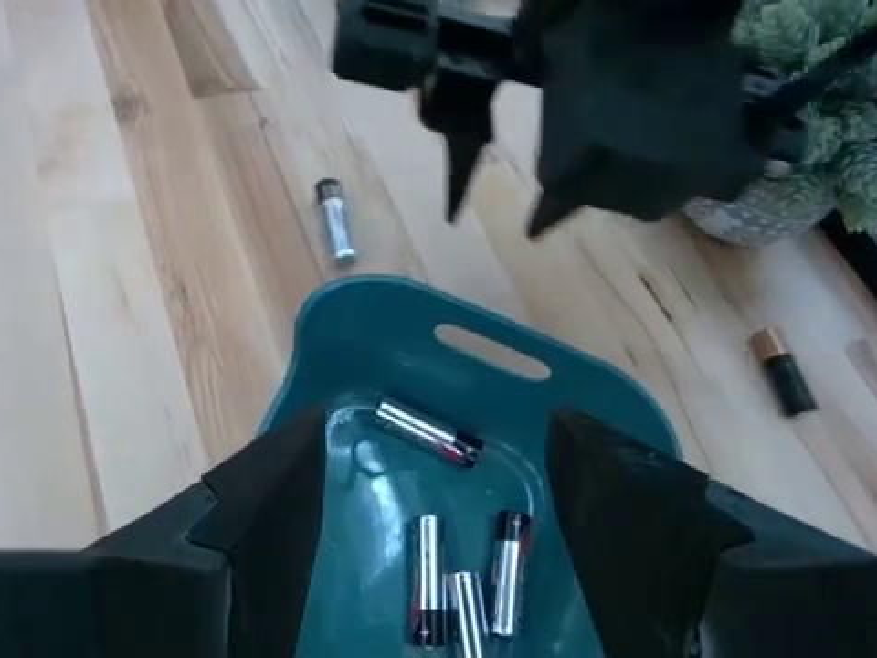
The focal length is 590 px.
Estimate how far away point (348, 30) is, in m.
0.191
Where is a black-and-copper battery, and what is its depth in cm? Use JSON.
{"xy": [790, 384], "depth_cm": 31.6}
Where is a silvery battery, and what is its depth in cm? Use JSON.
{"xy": [329, 194], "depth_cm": 32.5}
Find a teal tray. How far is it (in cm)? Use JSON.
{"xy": [371, 353], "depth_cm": 24.7}
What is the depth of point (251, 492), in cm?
7.2
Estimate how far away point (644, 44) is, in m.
0.167
